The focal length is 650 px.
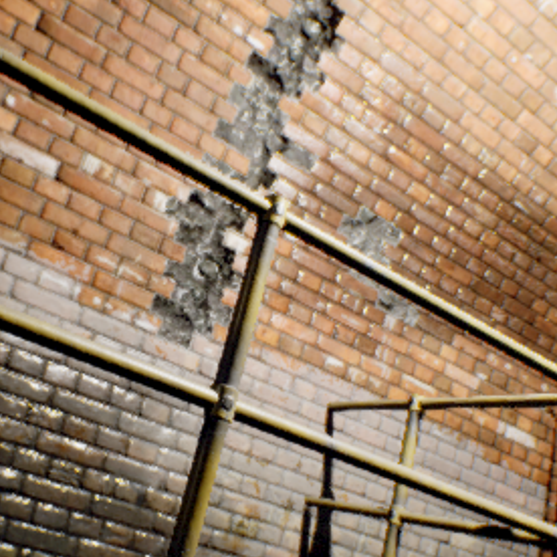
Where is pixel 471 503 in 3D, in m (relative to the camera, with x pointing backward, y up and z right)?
(-1.86, -0.64, 0.53)

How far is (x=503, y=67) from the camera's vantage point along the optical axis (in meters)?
3.80

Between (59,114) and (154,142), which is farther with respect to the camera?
(59,114)

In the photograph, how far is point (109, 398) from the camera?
8.94ft

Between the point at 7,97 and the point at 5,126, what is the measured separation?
121 mm

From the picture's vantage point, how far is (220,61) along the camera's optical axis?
318 centimetres

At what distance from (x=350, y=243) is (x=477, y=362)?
47.1 inches

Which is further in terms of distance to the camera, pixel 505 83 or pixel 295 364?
pixel 505 83

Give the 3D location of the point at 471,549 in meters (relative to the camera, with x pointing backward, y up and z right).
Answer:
(-3.89, -1.62, 1.11)

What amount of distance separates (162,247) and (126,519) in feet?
4.07

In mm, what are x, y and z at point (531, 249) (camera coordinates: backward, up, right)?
(-4333, 161, 1544)

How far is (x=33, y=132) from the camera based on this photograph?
2.70 metres

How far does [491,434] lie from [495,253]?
1.12 meters

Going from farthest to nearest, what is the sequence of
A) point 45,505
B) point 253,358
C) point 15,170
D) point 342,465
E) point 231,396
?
1. point 342,465
2. point 253,358
3. point 15,170
4. point 45,505
5. point 231,396

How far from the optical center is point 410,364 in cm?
383

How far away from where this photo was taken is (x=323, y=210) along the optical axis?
355cm

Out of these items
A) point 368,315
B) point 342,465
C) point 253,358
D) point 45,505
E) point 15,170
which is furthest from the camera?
point 368,315

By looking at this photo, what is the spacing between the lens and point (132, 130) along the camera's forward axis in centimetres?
143

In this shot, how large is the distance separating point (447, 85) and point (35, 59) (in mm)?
2171

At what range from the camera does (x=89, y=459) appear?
262 centimetres

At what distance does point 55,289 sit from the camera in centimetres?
266

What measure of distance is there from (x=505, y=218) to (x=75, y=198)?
2642 millimetres
